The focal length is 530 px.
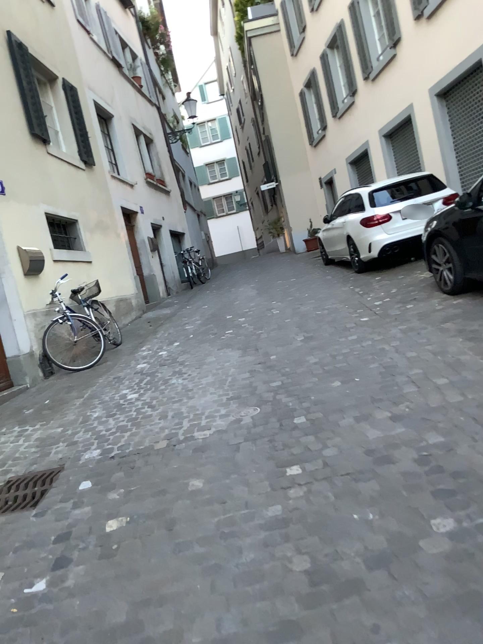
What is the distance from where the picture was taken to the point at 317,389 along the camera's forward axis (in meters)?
3.70

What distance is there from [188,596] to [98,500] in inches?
40.2

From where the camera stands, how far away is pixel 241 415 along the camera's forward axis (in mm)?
3561

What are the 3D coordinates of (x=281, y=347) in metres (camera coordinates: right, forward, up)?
(0.39, 4.99, -0.30)

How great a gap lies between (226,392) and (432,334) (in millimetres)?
1750

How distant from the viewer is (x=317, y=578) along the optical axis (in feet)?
6.17

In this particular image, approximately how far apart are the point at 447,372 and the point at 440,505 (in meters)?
1.52

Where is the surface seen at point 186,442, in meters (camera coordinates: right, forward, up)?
(-0.34, 3.30, -0.79)

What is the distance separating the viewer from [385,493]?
229 centimetres

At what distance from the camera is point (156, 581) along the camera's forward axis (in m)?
2.08

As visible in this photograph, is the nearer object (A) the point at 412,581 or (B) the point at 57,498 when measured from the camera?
(A) the point at 412,581

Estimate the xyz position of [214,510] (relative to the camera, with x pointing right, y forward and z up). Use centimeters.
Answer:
(-12, 247, -91)

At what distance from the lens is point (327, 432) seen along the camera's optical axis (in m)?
3.01

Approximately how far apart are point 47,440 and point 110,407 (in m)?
0.58

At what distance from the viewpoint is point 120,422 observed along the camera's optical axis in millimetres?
3900

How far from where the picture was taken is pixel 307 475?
2.60 m

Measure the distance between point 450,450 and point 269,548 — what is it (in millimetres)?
997

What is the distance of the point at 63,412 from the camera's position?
440cm

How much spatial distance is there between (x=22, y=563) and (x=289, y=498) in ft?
4.05
